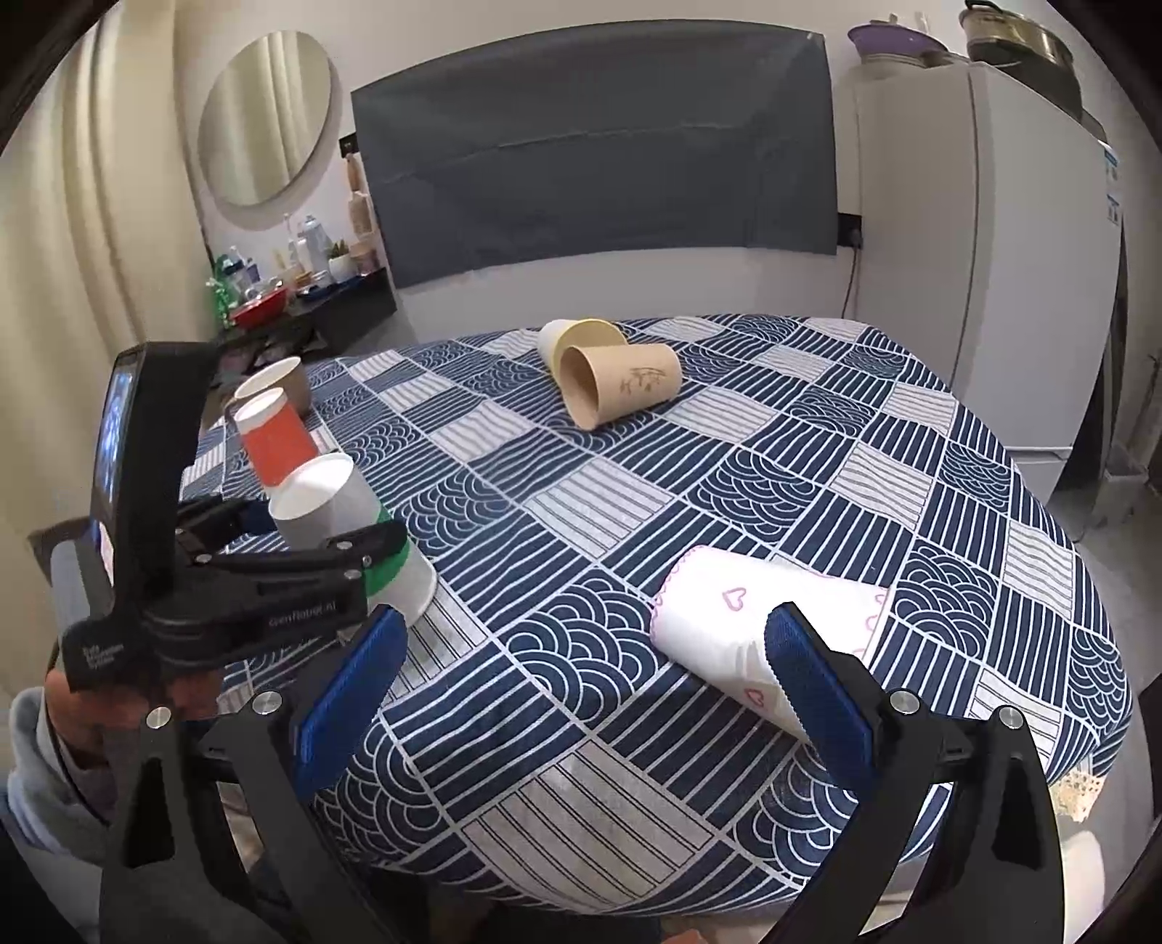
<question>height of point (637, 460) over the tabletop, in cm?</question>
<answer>0.0 cm.</answer>
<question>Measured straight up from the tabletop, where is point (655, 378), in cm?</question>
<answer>3.5 cm.</answer>
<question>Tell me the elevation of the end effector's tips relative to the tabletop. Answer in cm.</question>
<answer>8.9 cm.</answer>
